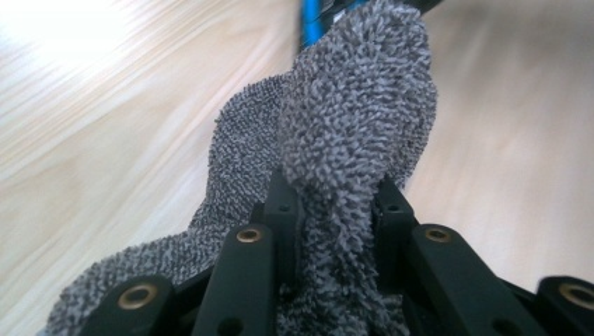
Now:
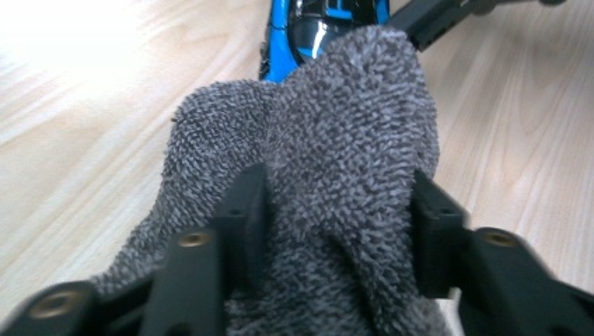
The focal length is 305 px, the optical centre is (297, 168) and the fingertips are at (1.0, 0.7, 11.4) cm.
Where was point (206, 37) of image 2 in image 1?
[246, 30]
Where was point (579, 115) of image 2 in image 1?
[559, 91]
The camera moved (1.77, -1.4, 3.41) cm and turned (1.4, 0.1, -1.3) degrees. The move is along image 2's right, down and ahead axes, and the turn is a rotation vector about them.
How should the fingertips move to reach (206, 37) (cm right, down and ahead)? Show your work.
Match in image 1: (246, 30)
Lens distortion: small
Without the rotation = (246, 30) rotated by (-1.4, -0.1, 1.3) degrees = (249, 38)
Disparity in x = 249 - 206 = 43 px
Pixels from centre = 249 - 297 = -48 px
Depth = (focal length * move right - pixels from centre * move ahead) / disparity = (305 * 1.77 - (-48) * 3.41) / 43 = (539.85 - (-163.68)) / 43 = 703.53 / 43 = 16.4 cm
Right of the camera = (x - centre x) * depth / focal length = (206 - 297) * 16.4 / 305 = -4.9 cm
Down from the camera = (y - centre y) * depth / focal length = (37 - 168) * 16.4 / 305 = -7.0 cm
From the fingertips = (right, down, depth) - fingertips = (-4.9, -7.0, 16.4) - (1.0, 0.7, 11.4) = (-5.9, -7.7, 5.0) cm
If I closed now, would that point be between the fingertips? no
